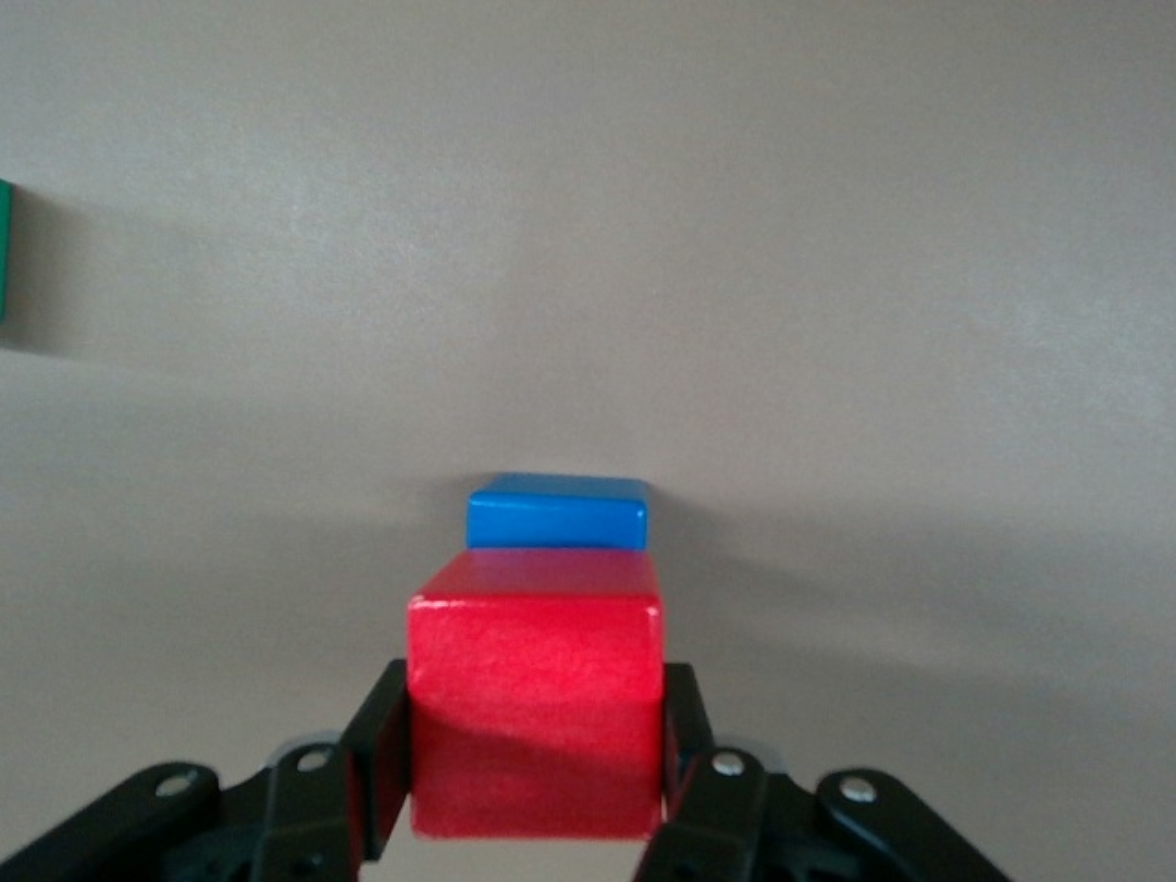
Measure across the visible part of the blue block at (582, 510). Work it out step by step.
Real size ≈ 4.9 cm
Edges: (469, 509), (645, 511)
Size in pixels = √((645 − 469)² + (511 − 509)²) = 176 px
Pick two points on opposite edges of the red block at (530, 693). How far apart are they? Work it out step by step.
Real size ≈ 5.0 cm
Edges: (410, 693), (662, 693)
Size in pixels = 662 − 410 = 252 px
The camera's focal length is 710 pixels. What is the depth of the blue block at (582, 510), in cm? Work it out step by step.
Depth = focal length × real size ÷ size in pixels = 710 × 4.9 ÷ 176 = 19.8 cm
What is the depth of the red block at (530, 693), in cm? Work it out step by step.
Depth = focal length × real size ÷ size in pixels = 710 × 5.0 ÷ 252 = 14.1 cm
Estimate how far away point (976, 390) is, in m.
0.231
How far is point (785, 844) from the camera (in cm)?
10.4
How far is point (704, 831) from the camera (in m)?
0.095
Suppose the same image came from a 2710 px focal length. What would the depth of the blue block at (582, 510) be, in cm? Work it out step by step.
Depth = focal length × real size ÷ size in pixels = 2710 × 4.9 ÷ 176 = 75.4 cm
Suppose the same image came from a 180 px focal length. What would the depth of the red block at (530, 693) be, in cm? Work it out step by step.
Depth = focal length × real size ÷ size in pixels = 180 × 5.0 ÷ 252 = 3.6 cm
